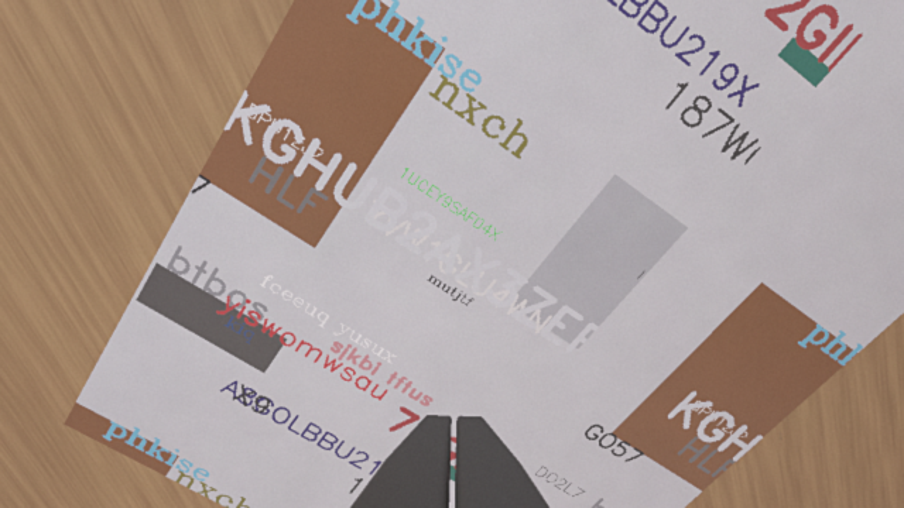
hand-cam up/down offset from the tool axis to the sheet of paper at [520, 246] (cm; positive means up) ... +2.1
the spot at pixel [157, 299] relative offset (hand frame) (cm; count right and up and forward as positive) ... (-10.1, +0.1, +8.4)
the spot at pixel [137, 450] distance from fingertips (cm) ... 16.4
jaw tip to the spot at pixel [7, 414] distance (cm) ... 19.5
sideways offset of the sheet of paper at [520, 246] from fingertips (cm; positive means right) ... +2.0
